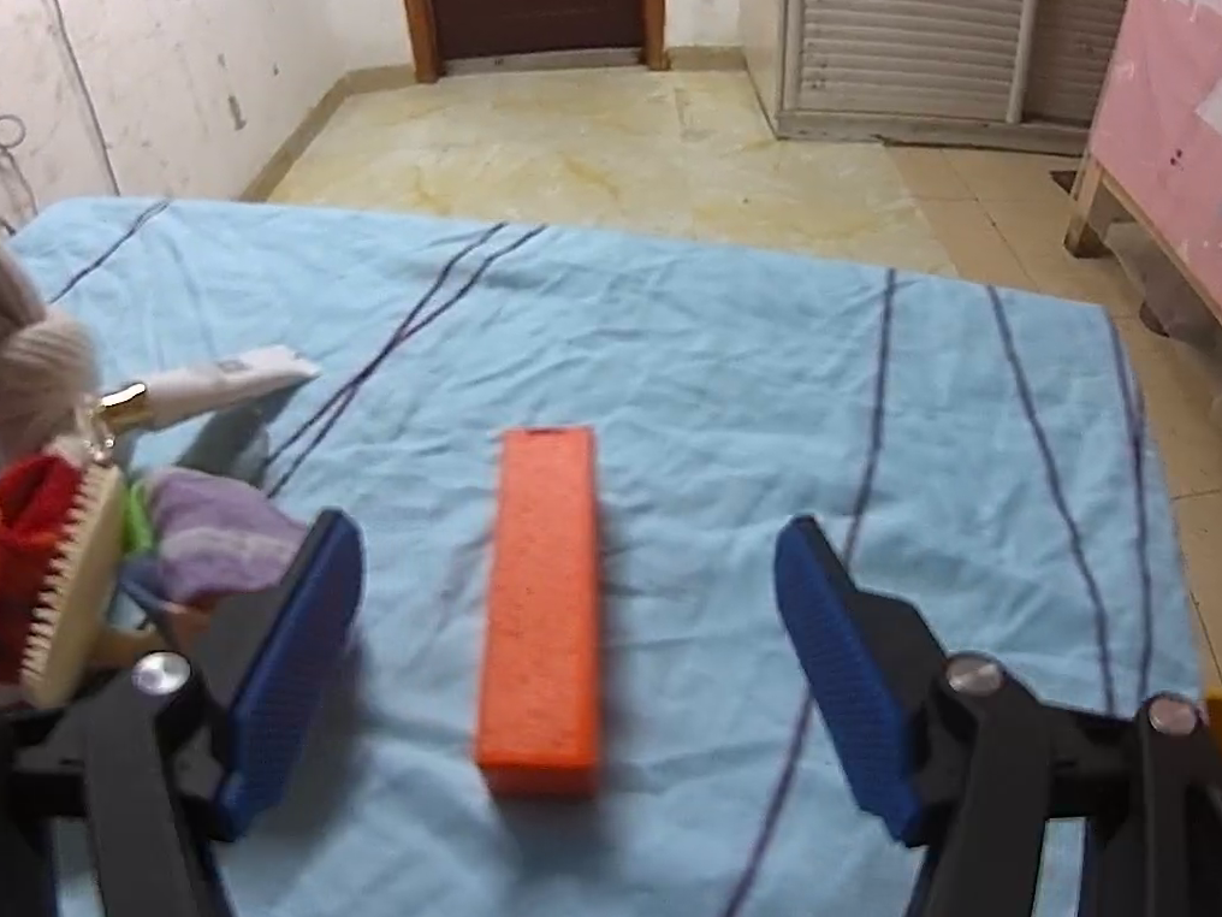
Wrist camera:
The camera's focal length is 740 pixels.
What would you say the width of the orange box at (538, 734) is? -> I'd estimate 2.4 centimeters.
